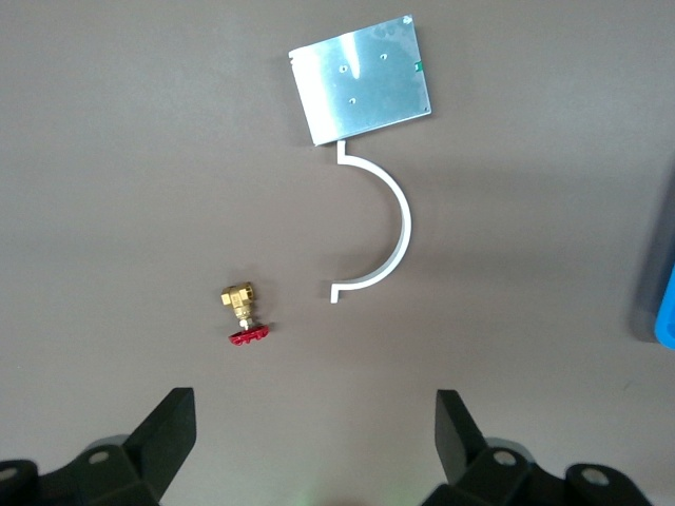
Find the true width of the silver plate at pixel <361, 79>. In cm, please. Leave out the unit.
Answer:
13.0
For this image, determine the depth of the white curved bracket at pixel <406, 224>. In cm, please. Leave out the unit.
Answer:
48.4
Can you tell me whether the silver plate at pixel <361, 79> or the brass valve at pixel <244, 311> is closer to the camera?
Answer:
silver plate
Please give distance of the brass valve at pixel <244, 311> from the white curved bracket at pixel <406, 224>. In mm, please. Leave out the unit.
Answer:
233
